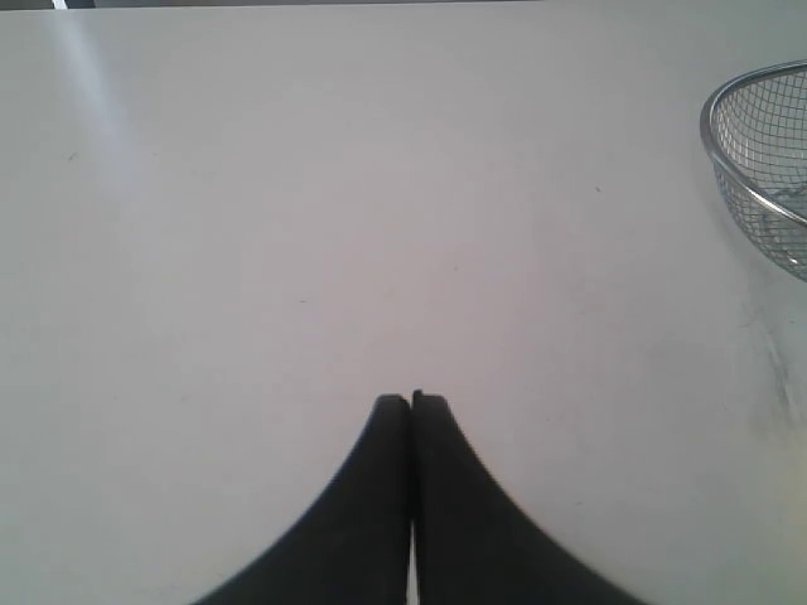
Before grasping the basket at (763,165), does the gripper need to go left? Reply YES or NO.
NO
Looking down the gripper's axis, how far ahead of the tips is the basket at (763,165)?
Roughly 0.307 metres.
